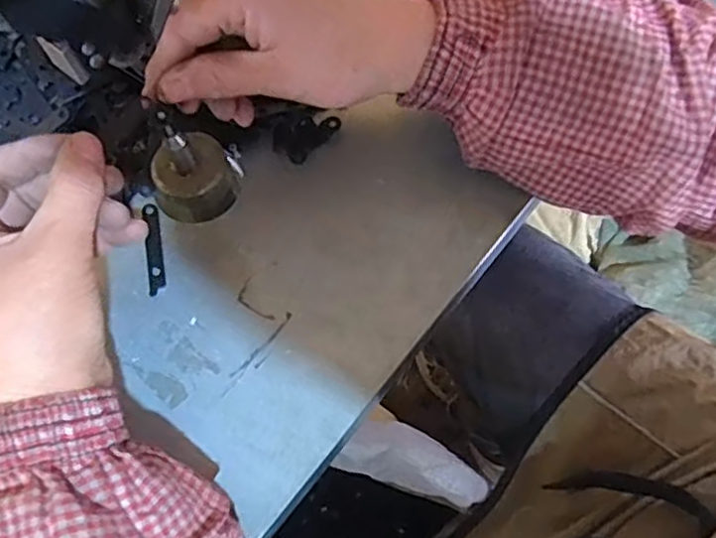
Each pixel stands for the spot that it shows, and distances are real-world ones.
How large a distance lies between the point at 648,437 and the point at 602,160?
258mm

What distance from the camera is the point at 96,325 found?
25.8 centimetres

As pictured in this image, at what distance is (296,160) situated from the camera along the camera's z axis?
365mm

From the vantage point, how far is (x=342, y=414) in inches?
12.31

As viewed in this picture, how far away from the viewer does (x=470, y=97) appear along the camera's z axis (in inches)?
11.91

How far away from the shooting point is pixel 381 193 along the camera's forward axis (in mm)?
356

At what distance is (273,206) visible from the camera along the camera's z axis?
1.162 feet

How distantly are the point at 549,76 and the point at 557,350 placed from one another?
10.98 inches

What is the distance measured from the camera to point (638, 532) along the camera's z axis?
0.399m

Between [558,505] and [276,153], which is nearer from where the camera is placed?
[276,153]

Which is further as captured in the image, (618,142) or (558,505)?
(558,505)

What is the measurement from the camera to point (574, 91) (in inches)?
11.71

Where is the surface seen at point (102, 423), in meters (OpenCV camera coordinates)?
(-0.099, 0.060, 0.252)

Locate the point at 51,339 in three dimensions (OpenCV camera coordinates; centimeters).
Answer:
(-11.4, 2.6, 24.2)

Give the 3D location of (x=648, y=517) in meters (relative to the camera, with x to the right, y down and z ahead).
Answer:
(0.181, 0.155, 0.407)

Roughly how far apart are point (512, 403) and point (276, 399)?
0.290 m

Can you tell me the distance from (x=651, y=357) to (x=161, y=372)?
37.1 centimetres

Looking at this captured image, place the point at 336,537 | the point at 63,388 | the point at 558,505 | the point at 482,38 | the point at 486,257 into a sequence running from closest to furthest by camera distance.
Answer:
the point at 63,388
the point at 482,38
the point at 486,257
the point at 558,505
the point at 336,537

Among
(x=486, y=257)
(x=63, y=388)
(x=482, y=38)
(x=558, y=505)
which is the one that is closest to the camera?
(x=63, y=388)

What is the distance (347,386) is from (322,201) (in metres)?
0.103

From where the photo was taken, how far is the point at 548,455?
522 millimetres

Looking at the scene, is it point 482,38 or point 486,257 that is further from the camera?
point 486,257

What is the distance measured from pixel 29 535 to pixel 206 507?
6.7 cm
